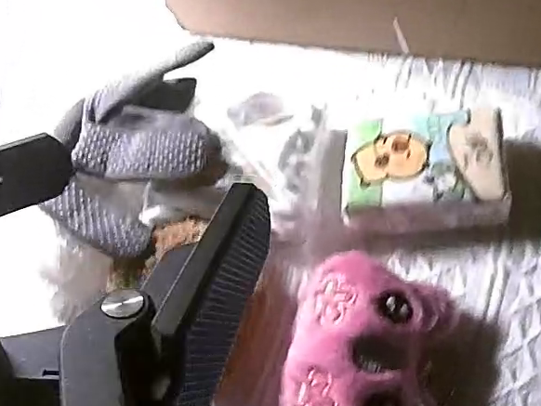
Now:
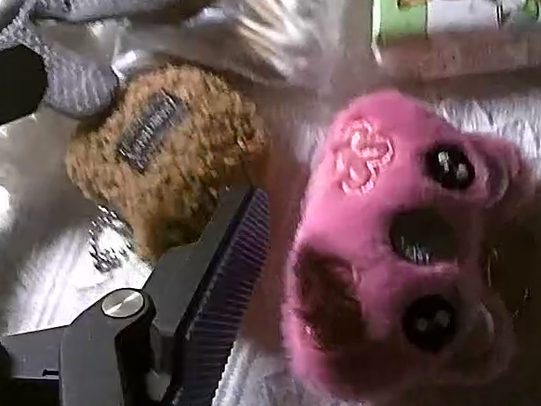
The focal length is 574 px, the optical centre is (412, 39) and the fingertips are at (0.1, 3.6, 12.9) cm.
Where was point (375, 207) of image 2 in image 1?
[342, 336]
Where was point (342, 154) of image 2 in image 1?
[320, 297]
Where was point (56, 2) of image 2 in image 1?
[93, 161]
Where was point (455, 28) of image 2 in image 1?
[402, 203]
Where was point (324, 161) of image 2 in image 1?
[307, 300]
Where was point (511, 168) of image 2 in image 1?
[440, 307]
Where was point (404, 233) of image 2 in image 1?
[363, 352]
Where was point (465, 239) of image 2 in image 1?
[406, 356]
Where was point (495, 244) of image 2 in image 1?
[428, 359]
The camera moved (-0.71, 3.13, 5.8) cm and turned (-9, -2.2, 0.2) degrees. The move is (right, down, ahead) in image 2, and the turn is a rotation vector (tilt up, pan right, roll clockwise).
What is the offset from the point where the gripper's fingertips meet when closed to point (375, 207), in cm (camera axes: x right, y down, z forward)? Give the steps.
Same point in image 1: (342, 336)
Lens distortion: too large to triangulate
Depth ≈ 12.0 cm
Right of the camera = (x − centre x) × depth ÷ focal length = (375 − 412) × 12.0 ÷ 574 = -0.8 cm
Down from the camera = (y − centre y) × depth ÷ focal length = (207 − 39) × 12.0 ÷ 574 = 3.5 cm
Offset = (right, down, depth) − fingertips = (-0.8, 3.5, 12.0) − (0.1, 3.6, 12.9) = (-0.9, -0.1, -0.9) cm
Between the fingers? yes
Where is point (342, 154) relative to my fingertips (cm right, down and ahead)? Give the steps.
Same point in image 1: (320, 297)
Lens distortion: too large to triangulate
Depth ≈ 13.3 cm
Right of the camera = (x − centre x) × depth ÷ focal length = (342 − 412) × 13.3 ÷ 574 = -1.6 cm
Down from the camera = (y − centre y) × depth ÷ focal length = (154 − 39) × 13.3 ÷ 574 = 2.7 cm
Offset = (right, down, depth) − fingertips = (-1.6, 2.7, 13.3) − (0.1, 3.6, 12.9) = (-1.7, -0.9, 0.4) cm
Between the fingers? maybe
